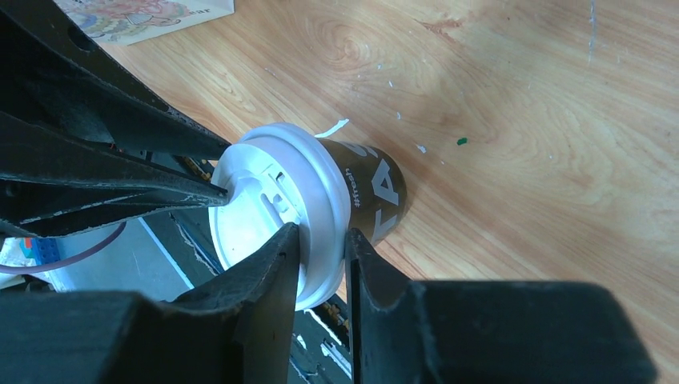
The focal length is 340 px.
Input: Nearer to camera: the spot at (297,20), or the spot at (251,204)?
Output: spot at (251,204)
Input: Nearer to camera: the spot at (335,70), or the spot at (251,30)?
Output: spot at (335,70)
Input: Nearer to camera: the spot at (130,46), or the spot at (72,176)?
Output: spot at (72,176)
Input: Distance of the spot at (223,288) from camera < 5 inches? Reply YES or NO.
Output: YES
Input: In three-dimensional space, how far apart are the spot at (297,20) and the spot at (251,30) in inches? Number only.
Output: 2.0
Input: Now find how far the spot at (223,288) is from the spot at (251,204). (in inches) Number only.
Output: 3.4
